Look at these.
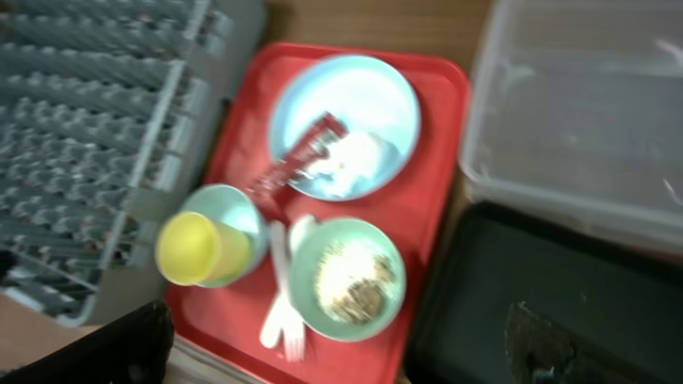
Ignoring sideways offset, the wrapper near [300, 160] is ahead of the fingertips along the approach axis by 12.5 inches.
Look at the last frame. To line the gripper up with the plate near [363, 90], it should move 1.1 inches to the right and 0.3 inches up.
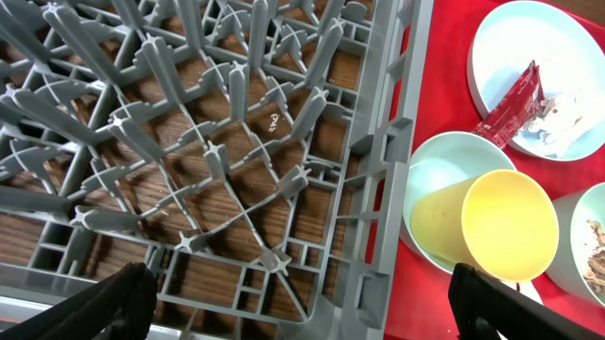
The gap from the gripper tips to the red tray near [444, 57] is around 12.5 inches.
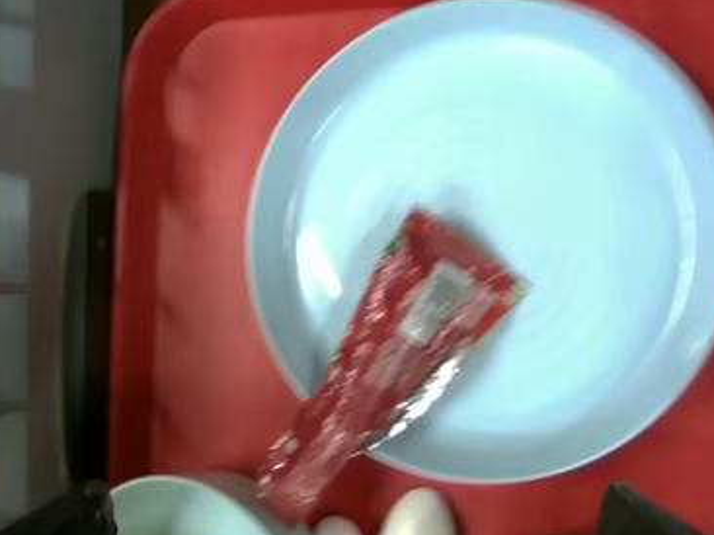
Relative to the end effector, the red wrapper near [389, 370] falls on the right.
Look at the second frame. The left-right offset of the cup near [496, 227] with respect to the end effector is 5.9 inches to the right.
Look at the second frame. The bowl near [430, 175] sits 9.3 inches from the gripper's fingertips.
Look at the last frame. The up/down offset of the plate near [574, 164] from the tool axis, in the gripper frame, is 0.4 inches up.
